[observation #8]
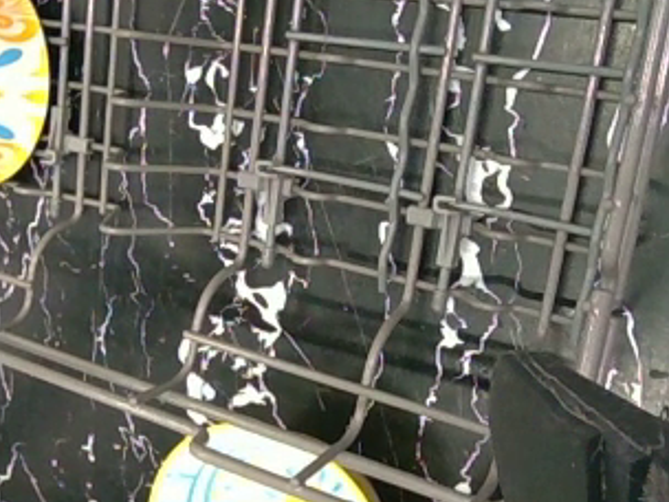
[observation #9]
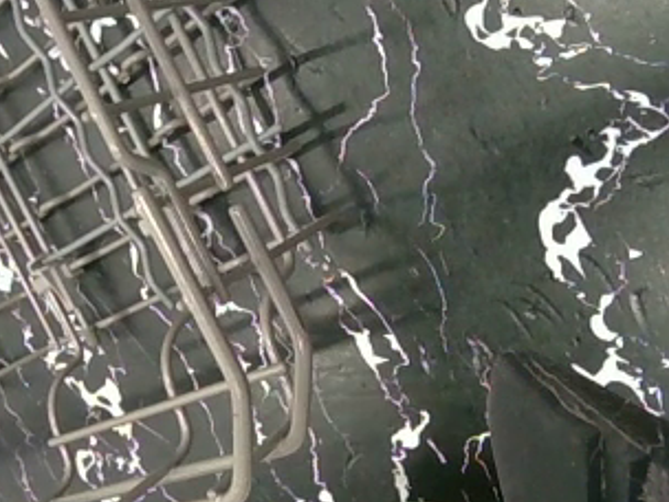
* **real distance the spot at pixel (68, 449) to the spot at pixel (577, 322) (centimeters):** 28.4
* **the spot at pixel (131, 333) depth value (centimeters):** 40.2
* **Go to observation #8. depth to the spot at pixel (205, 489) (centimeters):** 40.3
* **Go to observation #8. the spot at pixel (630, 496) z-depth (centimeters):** 9.6
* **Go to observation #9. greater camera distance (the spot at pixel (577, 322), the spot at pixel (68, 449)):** spot at pixel (68, 449)
